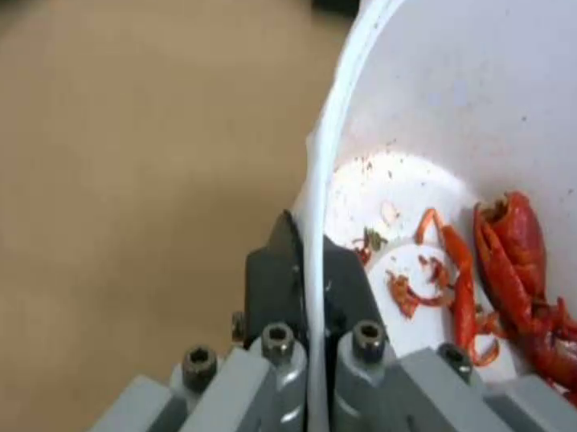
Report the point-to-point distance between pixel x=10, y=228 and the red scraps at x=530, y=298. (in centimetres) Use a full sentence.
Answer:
The straight-line distance between pixel x=10, y=228 and the red scraps at x=530, y=298 is 31.8cm.
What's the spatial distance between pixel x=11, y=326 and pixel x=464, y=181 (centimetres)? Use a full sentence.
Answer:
The segment joining pixel x=11, y=326 and pixel x=464, y=181 has a length of 27.4cm.
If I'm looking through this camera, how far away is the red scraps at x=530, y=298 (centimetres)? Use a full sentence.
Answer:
The estimated depth of the red scraps at x=530, y=298 from the camera is 23.2cm.
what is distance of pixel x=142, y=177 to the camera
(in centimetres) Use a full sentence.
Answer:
The z-distance from the camera to pixel x=142, y=177 is 27.6cm.
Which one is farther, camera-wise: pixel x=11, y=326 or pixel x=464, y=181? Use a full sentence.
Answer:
Of pixel x=11, y=326 and pixel x=464, y=181, the more remote from the camera is pixel x=464, y=181.
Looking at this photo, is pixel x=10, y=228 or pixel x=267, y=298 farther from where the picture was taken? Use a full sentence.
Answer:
As for pixel x=10, y=228 and pixel x=267, y=298, the farther away is pixel x=10, y=228.
